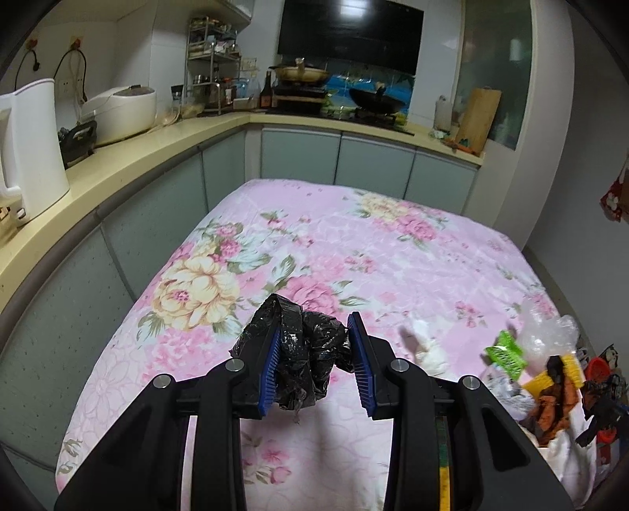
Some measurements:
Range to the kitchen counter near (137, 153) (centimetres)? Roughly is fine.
Estimated at 39 centimetres.

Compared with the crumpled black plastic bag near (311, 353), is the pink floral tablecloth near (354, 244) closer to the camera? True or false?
false

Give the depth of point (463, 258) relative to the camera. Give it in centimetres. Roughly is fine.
I'd estimate 35 centimetres.

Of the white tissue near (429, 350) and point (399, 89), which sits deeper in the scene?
My answer is point (399, 89).

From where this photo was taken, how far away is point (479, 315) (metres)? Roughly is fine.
Looks like 0.26 metres.

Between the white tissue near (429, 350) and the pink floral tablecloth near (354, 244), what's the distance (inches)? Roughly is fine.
Looks like 7 inches.

